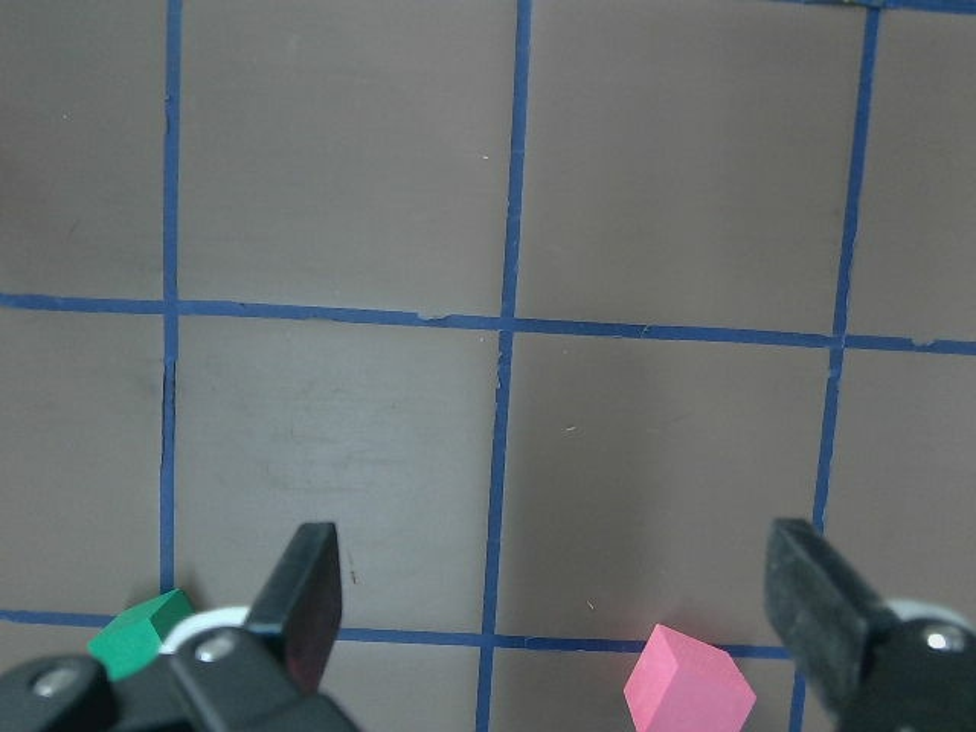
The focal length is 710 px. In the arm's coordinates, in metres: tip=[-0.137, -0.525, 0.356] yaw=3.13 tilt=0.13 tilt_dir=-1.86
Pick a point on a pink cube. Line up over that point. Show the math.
Pink cube: pixel (687, 685)
Spot straight below the gripper: (510, 378)
Error right in the image ≈ 0.113 m
Error up in the image ≈ -0.201 m
Image right, in the arm's axes = (cos(yaw), sin(yaw)) = (cos(3.13), sin(3.13)) = (-1.000, 0.012)
Image up, in the arm's axes = (-sin(yaw), cos(yaw)) = (-0.012, -1.000)
Move = error right × image right + error up × image up = 0.113 × (-1.000, 0.012) + (-0.201) × (-0.012, -1.000) = (-0.111, 0.202) m
New position = tip + move = (-0.137, -0.525) + (-0.111, 0.202) = (-0.248, -0.323) m
Length of the move = √((-0.111)² + 0.202²) = 0.230 m
Lined up before moving (within 0.02 m)? 0.230 ≥ 0.02, so no
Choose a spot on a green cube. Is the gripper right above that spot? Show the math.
Green cube: pixel (127, 647)
Spot straight below the gripper: (510, 378)
Error right in the image ≈ -0.257 m
Error up in the image ≈ -0.171 m
Image right, in the arm's axes = (cos(yaw), sin(yaw)) = (cos(3.13), sin(3.13)) = (-1.000, 0.012)
Image up, in the arm's axes = (-sin(yaw), cos(yaw)) = (-0.012, -1.000)
Move = error right × image right + error up × image up = -0.257 × (-1.000, 0.012) + (-0.171) × (-0.012, -1.000) = (0.259, 0.168) m
New position = tip + move = (-0.137, -0.525) + (0.259, 0.168) = (0.122, -0.357) m
Length of the move = √(0.259² + 0.168²) = 0.309 m
Lined up (within 0.02 m)? 0.309 ≥ 0.02, so no
